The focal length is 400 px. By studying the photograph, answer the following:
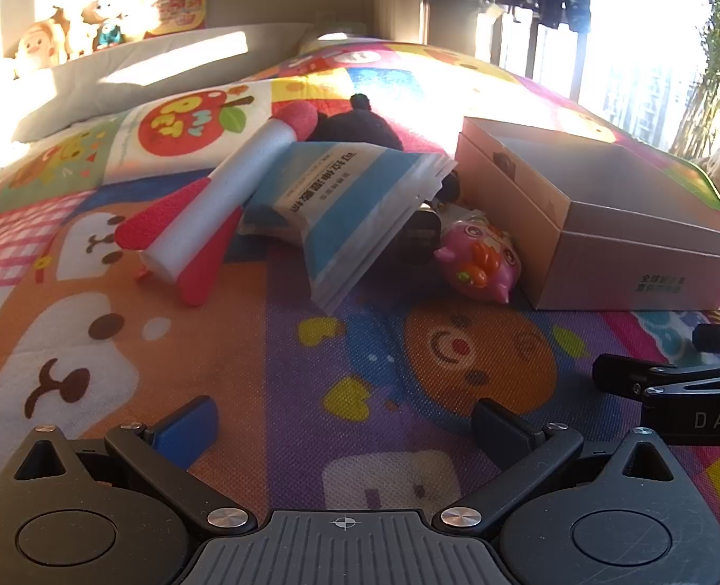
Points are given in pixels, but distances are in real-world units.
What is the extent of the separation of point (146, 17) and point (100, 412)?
1.66 metres

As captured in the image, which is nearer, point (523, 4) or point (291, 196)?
point (291, 196)

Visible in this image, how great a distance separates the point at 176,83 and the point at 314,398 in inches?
54.57

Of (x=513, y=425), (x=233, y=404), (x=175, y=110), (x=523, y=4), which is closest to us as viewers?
(x=513, y=425)

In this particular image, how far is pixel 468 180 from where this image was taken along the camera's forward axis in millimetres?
313

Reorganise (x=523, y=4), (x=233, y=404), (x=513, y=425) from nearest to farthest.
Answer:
(x=513, y=425), (x=233, y=404), (x=523, y=4)

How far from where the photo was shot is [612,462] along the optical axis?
0.07 metres

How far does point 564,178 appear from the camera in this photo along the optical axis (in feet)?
1.17

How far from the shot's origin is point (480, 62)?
59.3 cm

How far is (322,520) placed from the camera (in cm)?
5.9

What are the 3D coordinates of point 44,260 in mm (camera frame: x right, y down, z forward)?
(-243, -27, 233)

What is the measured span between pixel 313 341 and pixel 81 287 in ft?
0.53

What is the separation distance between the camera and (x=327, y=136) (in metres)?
0.29

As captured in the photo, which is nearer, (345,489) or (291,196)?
(345,489)

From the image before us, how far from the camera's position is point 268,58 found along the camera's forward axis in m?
1.17

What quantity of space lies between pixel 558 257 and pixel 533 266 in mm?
23

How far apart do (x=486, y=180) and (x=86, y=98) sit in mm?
1485

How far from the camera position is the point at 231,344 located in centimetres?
18.0

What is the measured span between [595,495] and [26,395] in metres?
0.22

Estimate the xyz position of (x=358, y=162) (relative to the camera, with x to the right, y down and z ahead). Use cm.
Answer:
(0.0, -6.8, 20.0)

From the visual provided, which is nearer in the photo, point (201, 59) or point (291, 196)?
point (291, 196)

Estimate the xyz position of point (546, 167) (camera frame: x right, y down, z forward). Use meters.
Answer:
(0.185, -0.125, 0.348)

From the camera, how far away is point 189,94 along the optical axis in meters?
0.44
